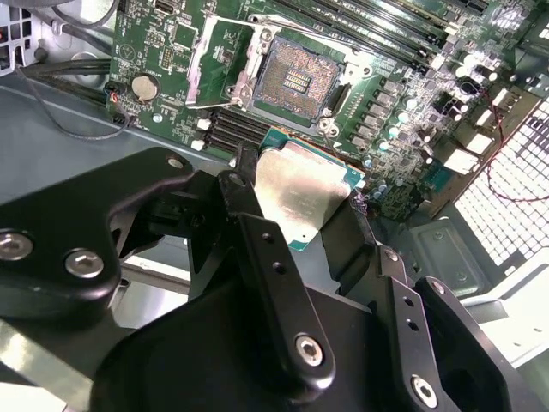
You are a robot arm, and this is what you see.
Q1. What distance is the cpu cover seen at (196, 64) from the camera at (centimeters)? A rough figure will do. Say it as you would aloud.
A1. twenty-one centimetres

Q2. What distance is pixel (350, 103) from the camera at (centimeters)? A rough figure will do. Say it as you would aloud.
A2. twenty-eight centimetres

Q3. What distance is pixel (234, 111) from the camera at (centimeters)? A rough figure will do. Say it as you would aloud.
A3. twenty-nine centimetres

Q4. What distance is pixel (533, 321) from the camera at (centimeters)? A rough figure will do. Say it as you would aloud.
A4. forty-eight centimetres

Q5. What distance is pixel (136, 363) from the camera at (centimeters)? A rough figure will do. Say it as you would aloud.
A5. six centimetres

Q6. What distance is pixel (465, 223) from the camera at (centimeters)? A rough figure will do. Say it as you would aloud.
A6. twenty-eight centimetres

Q7. Pixel (358, 82) — depth (centimeters)? A rough figure will do. Say it as you would aloud.
A7. twenty-seven centimetres

Q8. What's the range from the camera to pixel (214, 244) (centimeters)? A rough figure will do. Say it as you would aloud.
A8. ten centimetres

